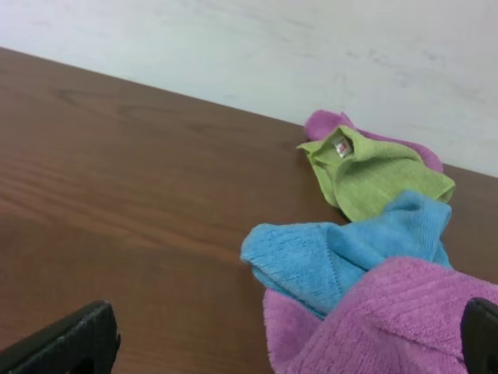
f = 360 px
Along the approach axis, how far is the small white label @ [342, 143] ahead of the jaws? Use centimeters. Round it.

36

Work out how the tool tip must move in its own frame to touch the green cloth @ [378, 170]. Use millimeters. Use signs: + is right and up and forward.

[111, -77, 330]

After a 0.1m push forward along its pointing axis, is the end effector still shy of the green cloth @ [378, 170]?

yes

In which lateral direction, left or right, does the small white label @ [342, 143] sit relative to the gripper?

right

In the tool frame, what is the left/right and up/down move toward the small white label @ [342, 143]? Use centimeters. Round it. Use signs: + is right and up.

[7, -5]

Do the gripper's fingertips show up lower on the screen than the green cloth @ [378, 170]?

yes

